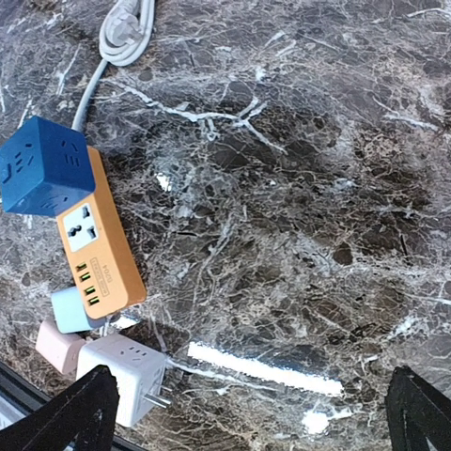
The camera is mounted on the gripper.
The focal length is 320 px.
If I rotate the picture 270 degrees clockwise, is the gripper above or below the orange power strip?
Above.
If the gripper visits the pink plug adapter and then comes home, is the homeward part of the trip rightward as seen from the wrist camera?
Yes.
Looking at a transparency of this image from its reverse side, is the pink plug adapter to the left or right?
Right.
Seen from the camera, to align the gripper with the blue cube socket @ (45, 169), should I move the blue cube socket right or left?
Right.
